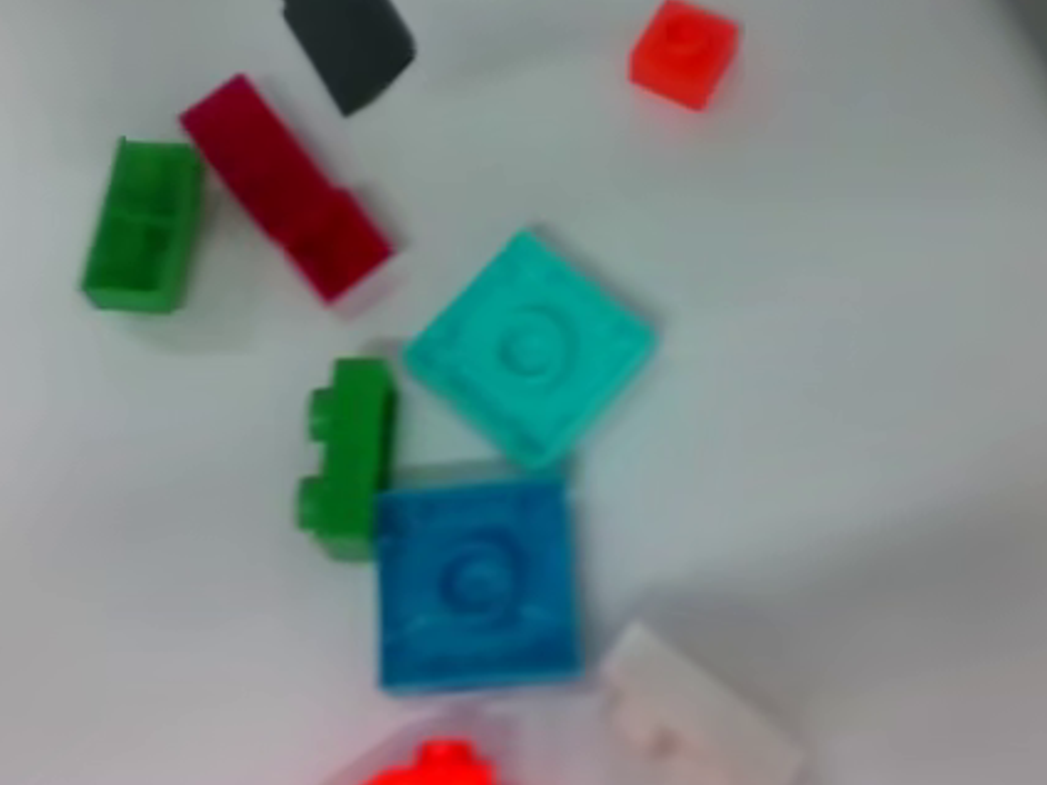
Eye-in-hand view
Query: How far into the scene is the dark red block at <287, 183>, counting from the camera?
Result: 0.284 meters
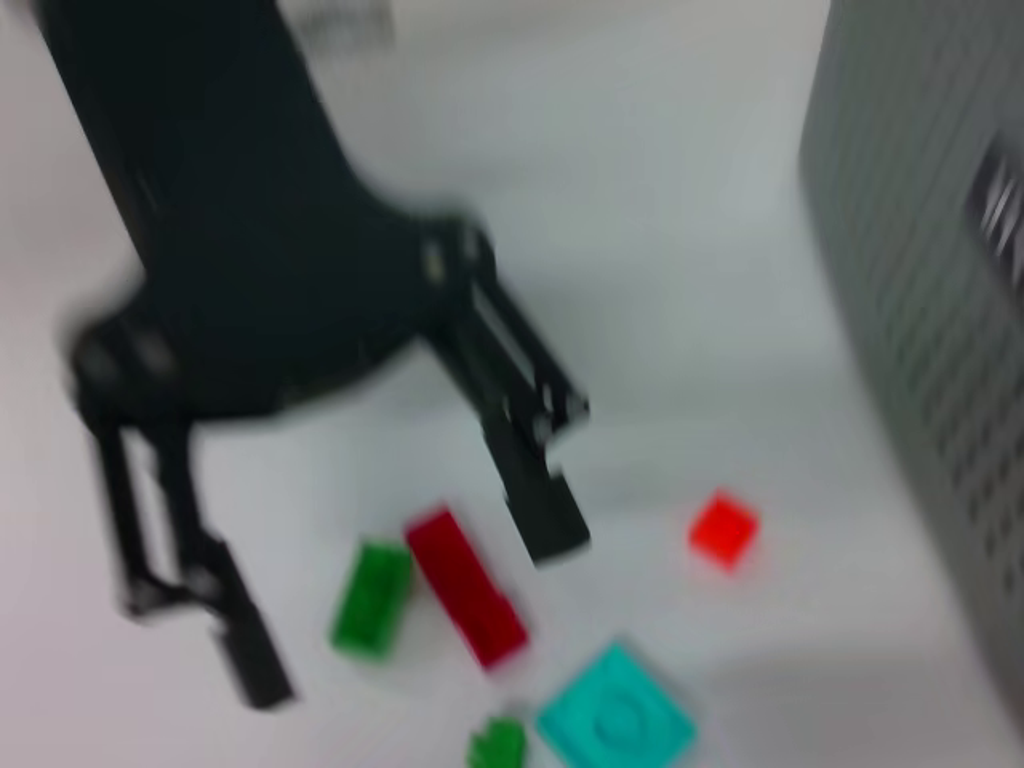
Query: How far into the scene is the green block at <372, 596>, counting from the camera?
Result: 0.284 meters
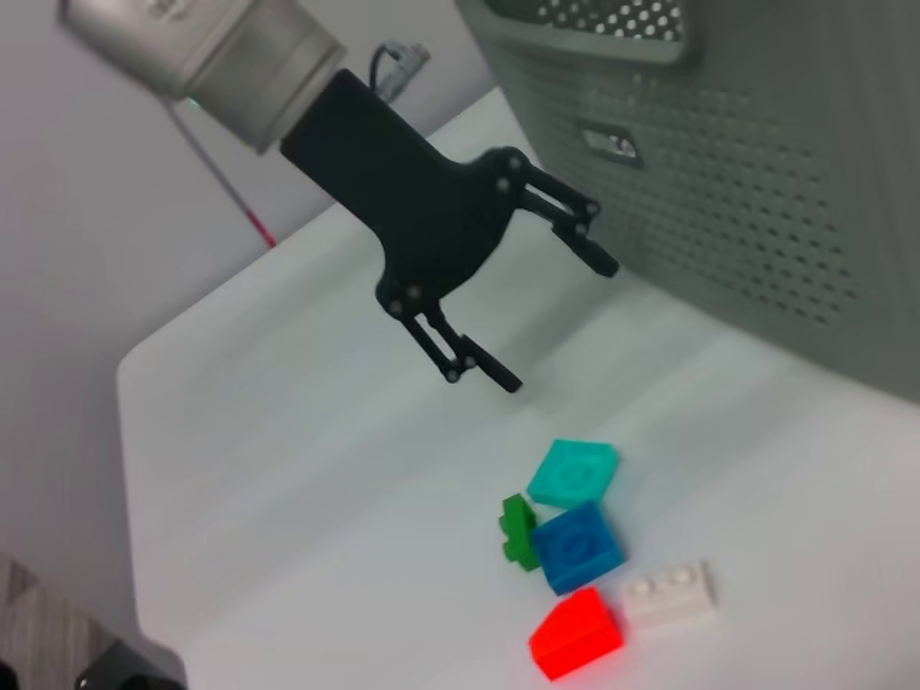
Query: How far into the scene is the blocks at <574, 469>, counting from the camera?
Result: 0.396 meters
